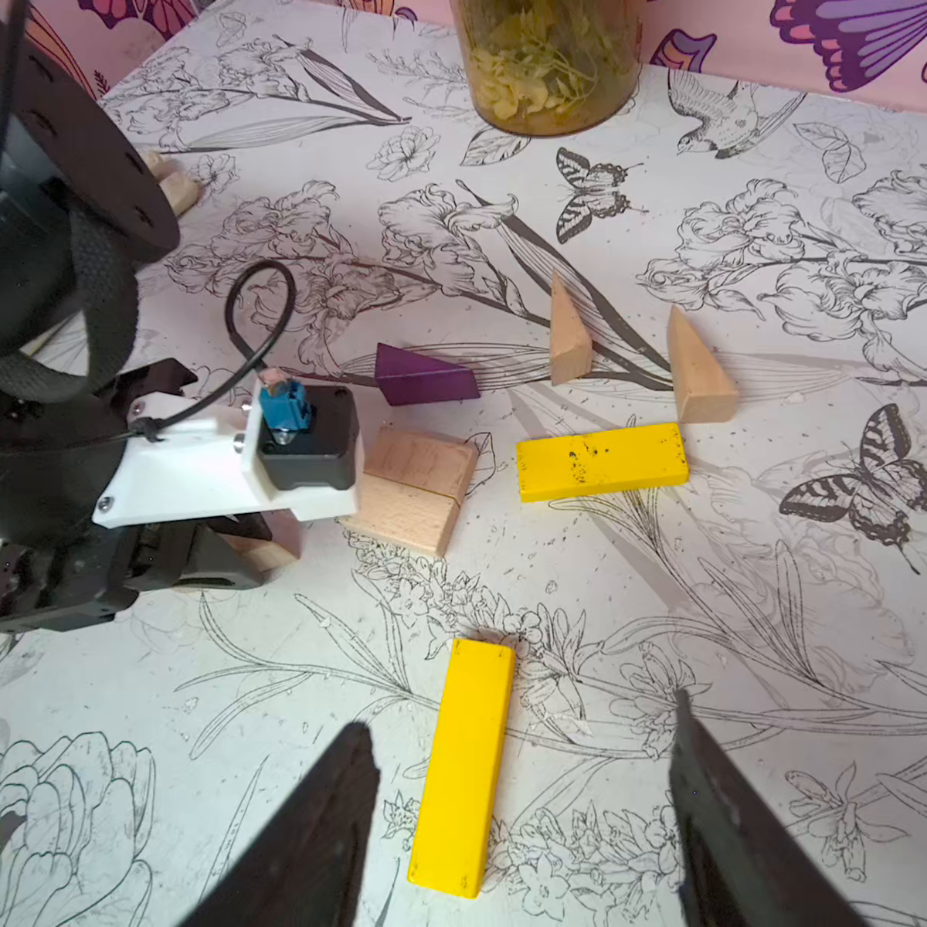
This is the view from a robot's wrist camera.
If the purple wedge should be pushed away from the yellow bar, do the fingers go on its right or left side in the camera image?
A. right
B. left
A
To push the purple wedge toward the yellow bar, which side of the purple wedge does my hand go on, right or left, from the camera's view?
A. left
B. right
A
